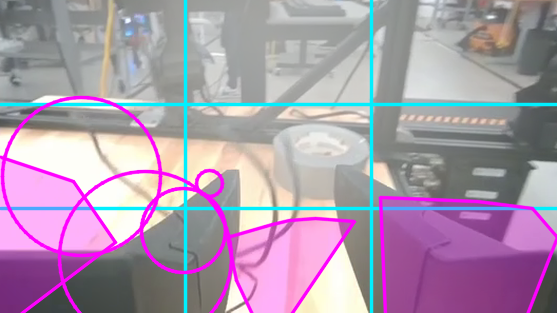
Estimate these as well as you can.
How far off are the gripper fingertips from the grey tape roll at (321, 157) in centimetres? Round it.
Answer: 36
